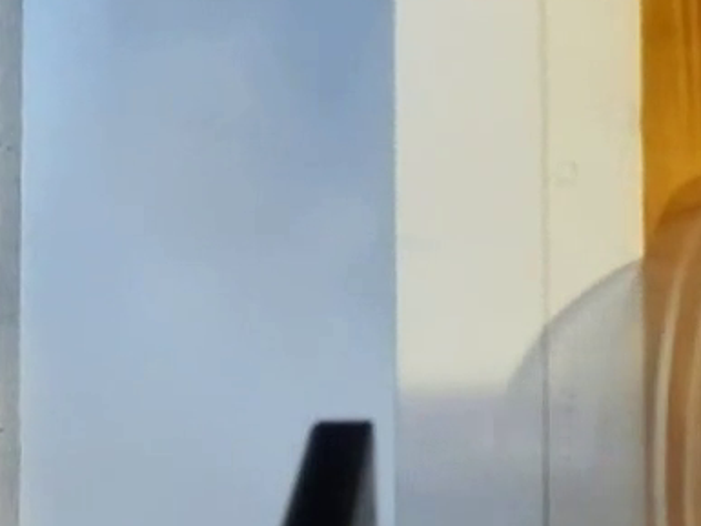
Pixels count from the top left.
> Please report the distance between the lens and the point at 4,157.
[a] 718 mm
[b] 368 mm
a
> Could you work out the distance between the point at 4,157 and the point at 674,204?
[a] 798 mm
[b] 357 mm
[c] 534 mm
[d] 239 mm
c
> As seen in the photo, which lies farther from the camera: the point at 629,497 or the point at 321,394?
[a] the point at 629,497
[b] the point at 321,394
b
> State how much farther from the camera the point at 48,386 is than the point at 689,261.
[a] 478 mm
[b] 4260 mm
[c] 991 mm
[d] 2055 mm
a
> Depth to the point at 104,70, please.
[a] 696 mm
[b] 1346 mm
a
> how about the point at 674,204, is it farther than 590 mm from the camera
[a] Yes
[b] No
b
